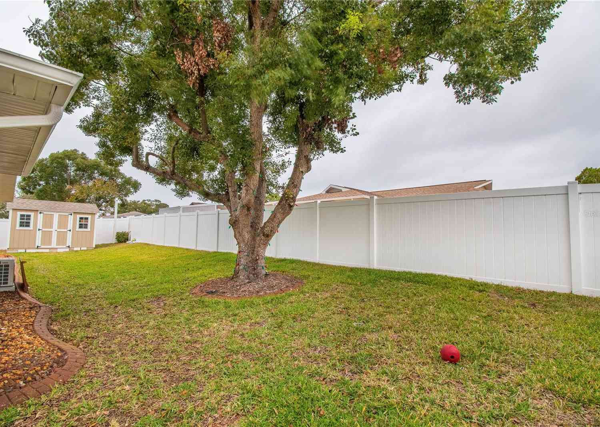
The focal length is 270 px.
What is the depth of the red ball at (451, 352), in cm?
258.4
